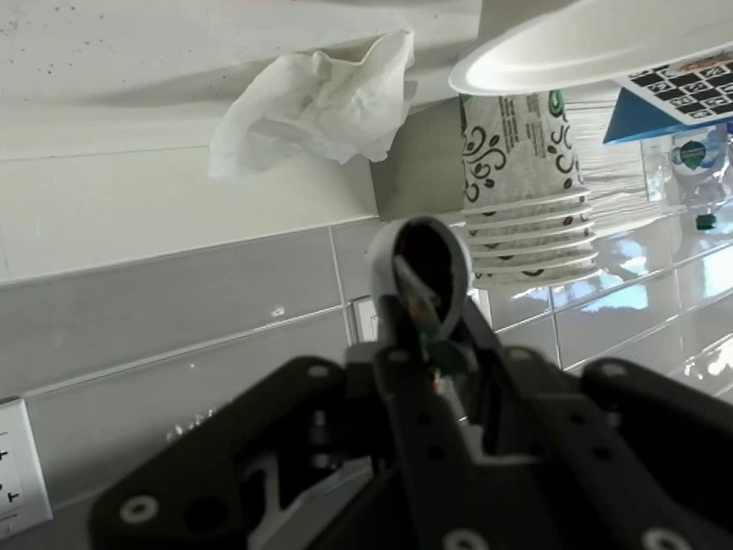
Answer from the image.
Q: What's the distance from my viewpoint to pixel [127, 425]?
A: I'd estimate 53.0 centimetres.
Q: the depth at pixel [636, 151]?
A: The depth is 87.6 centimetres.
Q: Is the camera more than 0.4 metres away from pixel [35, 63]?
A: No.
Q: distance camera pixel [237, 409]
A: That's 10.4 centimetres.
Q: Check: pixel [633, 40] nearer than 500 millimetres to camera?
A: Yes.
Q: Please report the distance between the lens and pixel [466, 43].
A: Approximately 38.1 centimetres.
